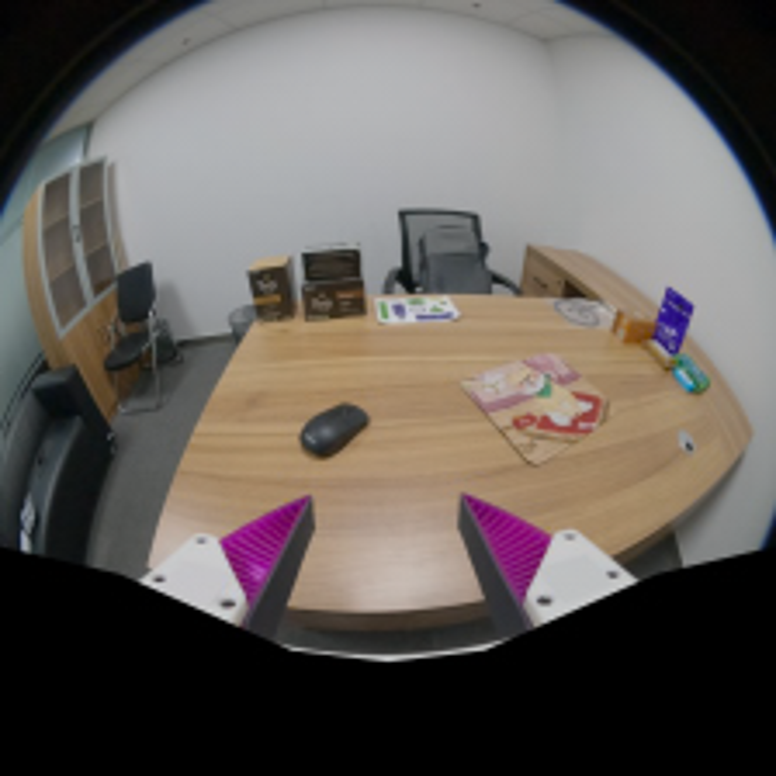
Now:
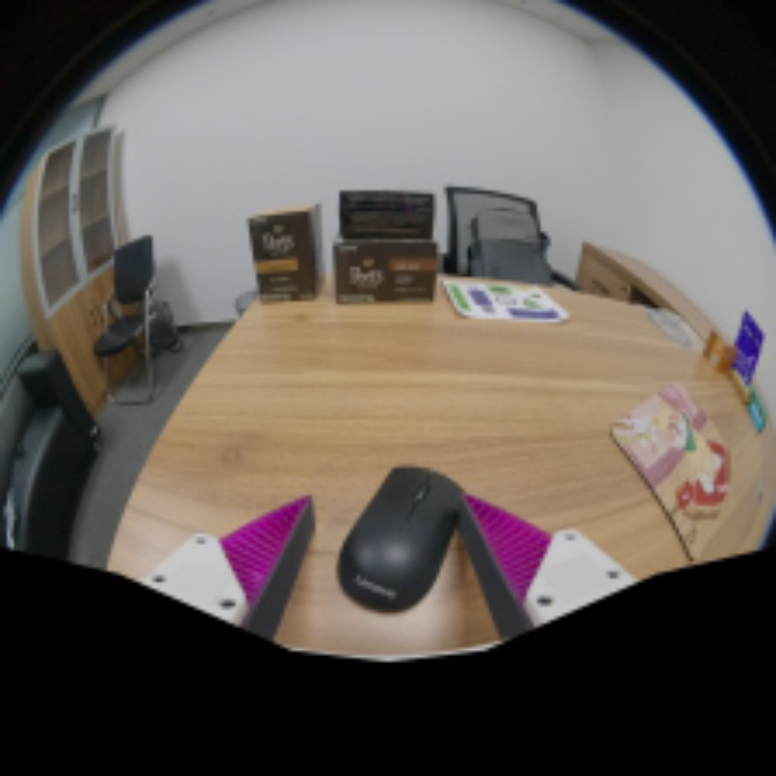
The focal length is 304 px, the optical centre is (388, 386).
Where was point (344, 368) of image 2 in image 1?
[308, 358]
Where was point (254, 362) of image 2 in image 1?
[259, 358]
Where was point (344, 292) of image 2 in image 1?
[310, 314]
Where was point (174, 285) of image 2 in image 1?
[172, 305]
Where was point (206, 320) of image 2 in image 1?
[202, 334]
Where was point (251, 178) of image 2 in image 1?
[235, 208]
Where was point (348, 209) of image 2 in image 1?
[308, 262]
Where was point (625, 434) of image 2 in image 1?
[472, 384]
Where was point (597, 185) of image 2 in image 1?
[545, 188]
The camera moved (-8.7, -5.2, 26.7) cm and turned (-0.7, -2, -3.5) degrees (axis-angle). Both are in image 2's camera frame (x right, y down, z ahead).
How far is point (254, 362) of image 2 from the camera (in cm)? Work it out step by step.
Same point in image 1: (259, 358)
Lens distortion: too large to triangulate
Depth by eye ≈ 33.2 cm
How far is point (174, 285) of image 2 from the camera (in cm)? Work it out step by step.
Same point in image 1: (172, 305)
Lens distortion: too large to triangulate
Depth by eye ≈ 158.1 cm
